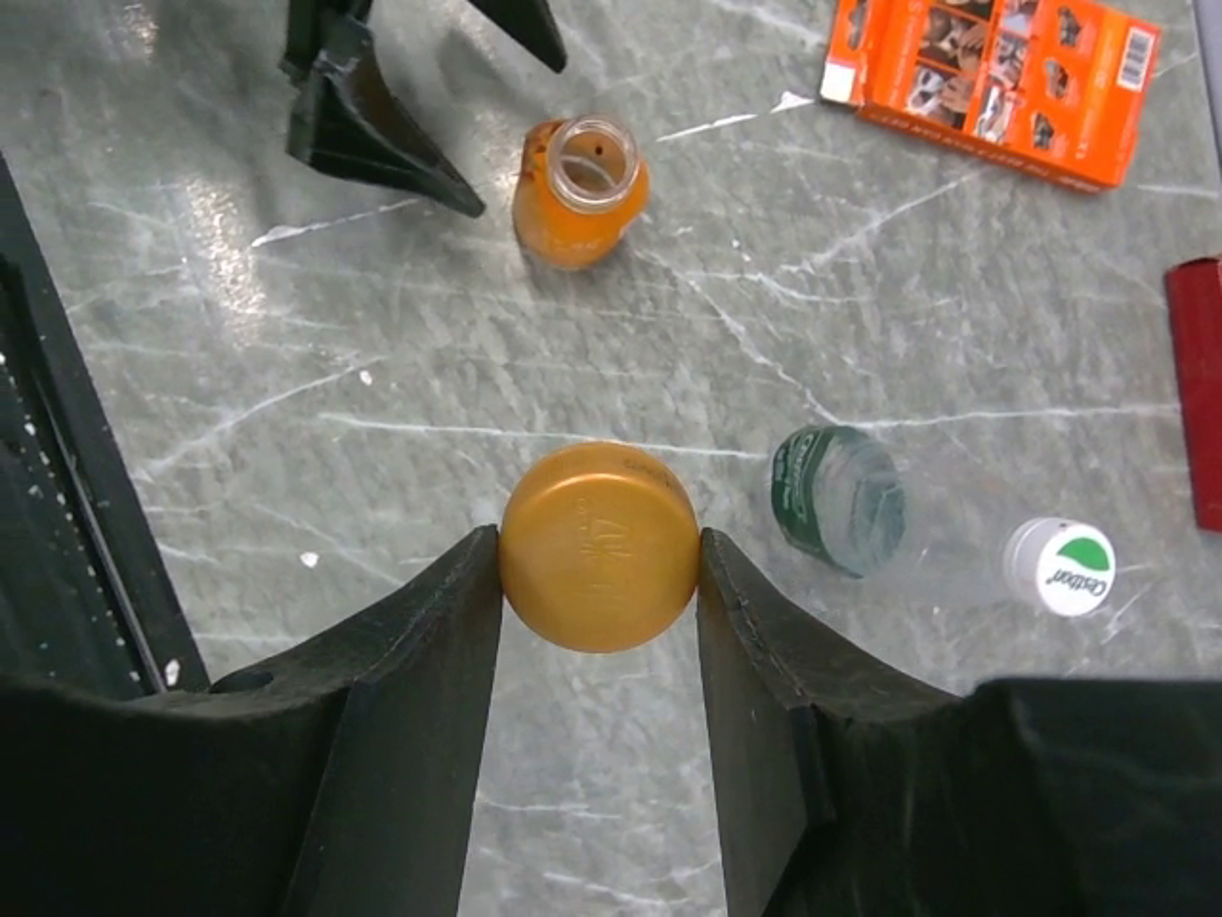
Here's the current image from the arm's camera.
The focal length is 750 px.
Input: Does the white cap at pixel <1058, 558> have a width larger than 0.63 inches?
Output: yes
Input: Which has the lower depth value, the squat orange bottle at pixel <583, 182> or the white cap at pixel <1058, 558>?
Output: the white cap
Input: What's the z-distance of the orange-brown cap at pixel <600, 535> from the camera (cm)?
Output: 14.2 centimetres
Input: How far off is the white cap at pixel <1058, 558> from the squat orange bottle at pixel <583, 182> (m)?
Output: 0.240 metres
